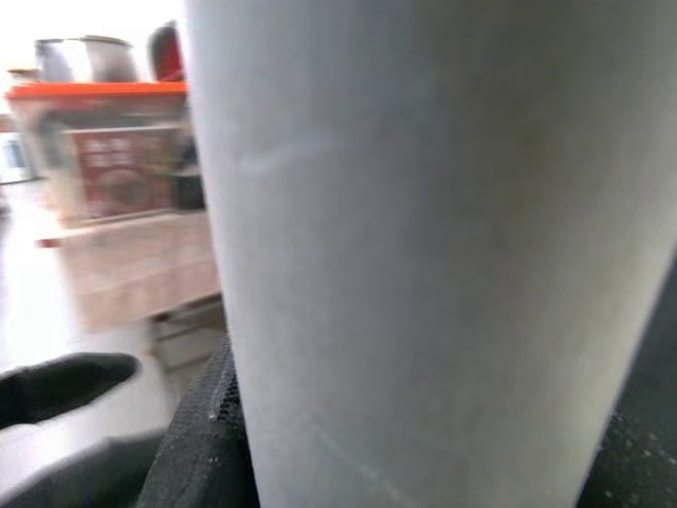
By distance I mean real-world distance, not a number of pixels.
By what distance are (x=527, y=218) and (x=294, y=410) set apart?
40 mm

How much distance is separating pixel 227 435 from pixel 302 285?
29mm

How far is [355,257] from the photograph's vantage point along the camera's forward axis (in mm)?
49

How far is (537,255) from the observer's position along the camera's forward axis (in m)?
0.047

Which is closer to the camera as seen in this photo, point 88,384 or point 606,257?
point 606,257

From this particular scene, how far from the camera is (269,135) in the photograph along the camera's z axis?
0.048 metres

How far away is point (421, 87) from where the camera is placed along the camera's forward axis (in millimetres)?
42

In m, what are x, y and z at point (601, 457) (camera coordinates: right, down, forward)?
(0.040, 0.031, 0.063)

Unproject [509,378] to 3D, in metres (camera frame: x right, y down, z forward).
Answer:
(0.022, 0.016, 0.053)

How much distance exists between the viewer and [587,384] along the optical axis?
0.057m

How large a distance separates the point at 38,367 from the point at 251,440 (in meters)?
0.211

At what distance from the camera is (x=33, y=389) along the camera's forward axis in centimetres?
21.8

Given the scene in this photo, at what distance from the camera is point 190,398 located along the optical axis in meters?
0.067

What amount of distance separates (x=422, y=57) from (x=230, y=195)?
2.9 centimetres

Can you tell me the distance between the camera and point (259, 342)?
6.0 cm

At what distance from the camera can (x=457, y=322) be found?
0.050 meters

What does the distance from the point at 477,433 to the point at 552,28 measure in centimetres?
4.8

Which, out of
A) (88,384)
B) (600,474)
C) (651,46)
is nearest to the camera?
(651,46)

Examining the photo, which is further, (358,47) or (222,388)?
(222,388)

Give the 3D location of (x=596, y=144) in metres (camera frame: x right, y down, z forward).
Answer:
(0.027, -0.011, 0.044)

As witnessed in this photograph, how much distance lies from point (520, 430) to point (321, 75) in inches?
2.02

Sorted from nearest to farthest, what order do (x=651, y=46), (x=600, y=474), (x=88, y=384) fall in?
(x=651, y=46) → (x=600, y=474) → (x=88, y=384)

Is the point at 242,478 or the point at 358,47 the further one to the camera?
the point at 242,478
